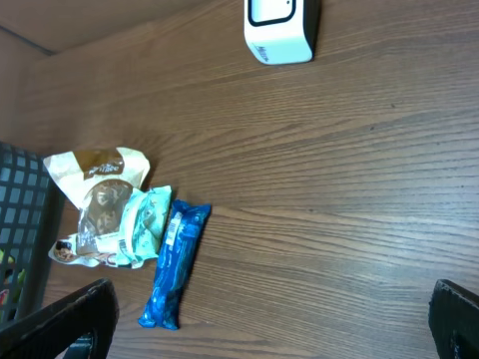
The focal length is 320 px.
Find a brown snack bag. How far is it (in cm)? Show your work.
Pixel: (96, 176)
Edges: (95, 150), (104, 253)
Apparent span = √((104 - 95)² + (253 - 150)²) = 103 px
Real span ≈ 16.5 cm
Distance = focal length × real span / apparent span = 320 × 16.5 / 103 = 51.3 cm
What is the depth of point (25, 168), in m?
0.597
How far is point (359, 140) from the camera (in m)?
0.396
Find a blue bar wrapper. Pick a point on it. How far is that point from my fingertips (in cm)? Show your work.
Where the fingertips would meet: pixel (270, 296), depth ≈ 9.5 cm
Blue bar wrapper: pixel (189, 215), depth ≈ 47.0 cm
Ahead = object depth - fingertip depth = 47.0 - 9.5 = 37.5 cm
Right of the fingertips ≈ -11.9 cm
Down from the fingertips ≈ 2.0 cm
Distance = √(ahead² + right² + down²) = √(37.5² + (-11.9)² + 2.0²) = 39.4 cm
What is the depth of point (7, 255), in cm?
57.4
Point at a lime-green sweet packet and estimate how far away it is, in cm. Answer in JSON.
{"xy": [131, 247], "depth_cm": 48.0}
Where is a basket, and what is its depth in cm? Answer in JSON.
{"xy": [9, 198], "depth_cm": 57.3}
